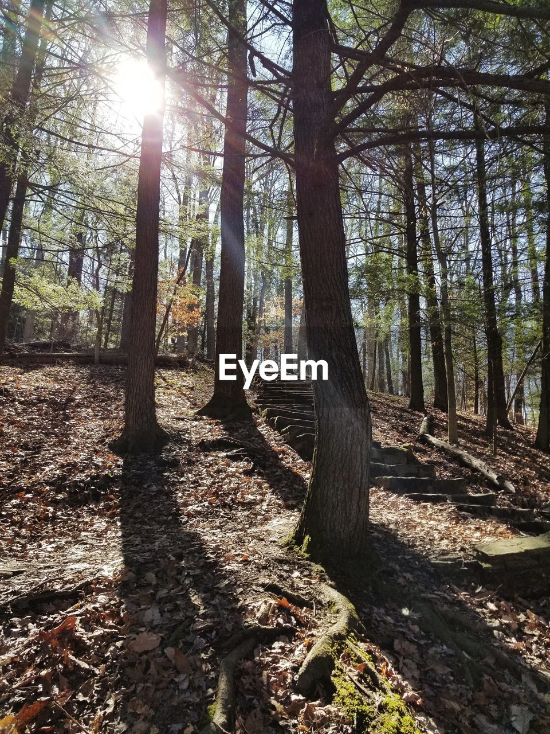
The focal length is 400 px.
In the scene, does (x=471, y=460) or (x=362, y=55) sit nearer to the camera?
(x=362, y=55)

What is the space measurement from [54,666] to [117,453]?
164 inches

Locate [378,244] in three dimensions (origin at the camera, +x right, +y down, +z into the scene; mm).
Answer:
(2762, -3249, 10547)

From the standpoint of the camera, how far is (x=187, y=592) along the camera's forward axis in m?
3.33

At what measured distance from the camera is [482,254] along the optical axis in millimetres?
11039

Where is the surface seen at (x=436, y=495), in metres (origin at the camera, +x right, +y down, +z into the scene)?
(2.52, 2.01, 6.21)

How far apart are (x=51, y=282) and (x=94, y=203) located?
3767 mm

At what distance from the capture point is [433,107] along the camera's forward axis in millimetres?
4930

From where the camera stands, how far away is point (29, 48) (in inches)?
268

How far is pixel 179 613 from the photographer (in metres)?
3.07

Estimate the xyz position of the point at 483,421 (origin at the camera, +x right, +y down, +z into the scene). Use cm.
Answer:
(792, 205, 1505)

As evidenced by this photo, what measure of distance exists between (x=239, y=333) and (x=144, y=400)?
9.94ft

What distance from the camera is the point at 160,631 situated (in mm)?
2871

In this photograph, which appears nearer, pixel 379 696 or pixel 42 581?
pixel 379 696

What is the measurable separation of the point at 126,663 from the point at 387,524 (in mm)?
3454

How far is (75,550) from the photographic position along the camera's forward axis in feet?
13.0

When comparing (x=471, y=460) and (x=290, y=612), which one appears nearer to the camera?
(x=290, y=612)

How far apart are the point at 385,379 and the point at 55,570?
1357 inches

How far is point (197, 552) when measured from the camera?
3.98 m

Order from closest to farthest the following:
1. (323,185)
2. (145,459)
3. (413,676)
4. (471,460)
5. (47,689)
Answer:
1. (47,689)
2. (413,676)
3. (323,185)
4. (145,459)
5. (471,460)

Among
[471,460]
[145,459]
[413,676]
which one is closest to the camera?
[413,676]

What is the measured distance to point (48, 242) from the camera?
31.8 feet

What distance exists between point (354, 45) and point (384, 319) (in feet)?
34.4
